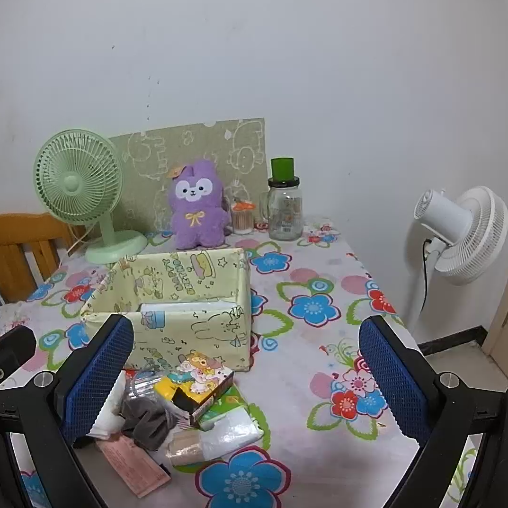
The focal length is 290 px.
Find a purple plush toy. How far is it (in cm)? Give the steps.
Location: (199, 218)
Edge pixels: (170, 206), (221, 202)
Apparent size = √((221 - 170)² + (206 - 202)²) = 51 px
Real size ≈ 12.4 cm
Distance from the camera = focal length · real size / apparent size = 290 · 12.4 / 51 = 70.5 cm
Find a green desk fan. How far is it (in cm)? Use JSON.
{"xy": [77, 167], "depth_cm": 51.9}
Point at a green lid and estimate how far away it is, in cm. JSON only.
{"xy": [283, 167], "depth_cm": 62.0}
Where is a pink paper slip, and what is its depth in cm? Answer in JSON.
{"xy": [135, 467], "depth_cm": 19.9}
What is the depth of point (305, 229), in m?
0.721
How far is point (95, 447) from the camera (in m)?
0.220
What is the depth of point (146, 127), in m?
0.703
